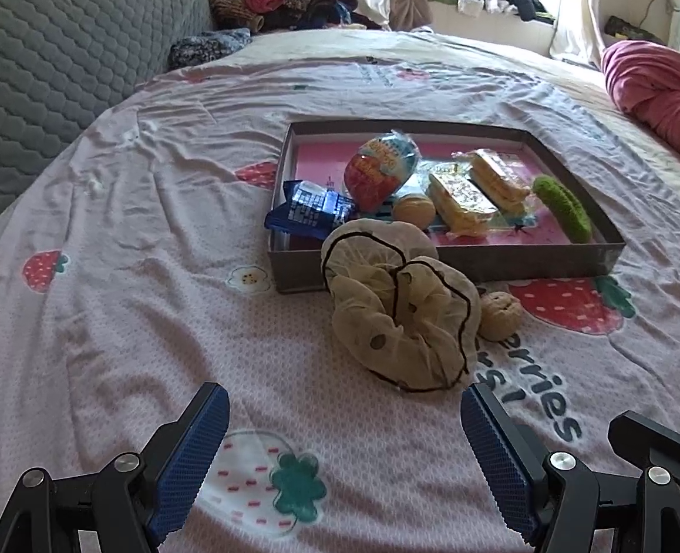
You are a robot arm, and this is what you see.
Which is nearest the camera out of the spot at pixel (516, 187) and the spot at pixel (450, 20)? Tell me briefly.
the spot at pixel (516, 187)
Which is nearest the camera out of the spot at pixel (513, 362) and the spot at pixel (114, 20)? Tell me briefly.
the spot at pixel (513, 362)
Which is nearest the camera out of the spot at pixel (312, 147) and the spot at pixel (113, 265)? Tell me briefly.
the spot at pixel (113, 265)
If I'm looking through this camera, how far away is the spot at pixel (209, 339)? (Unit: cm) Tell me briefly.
Its depth is about 21.6 cm.
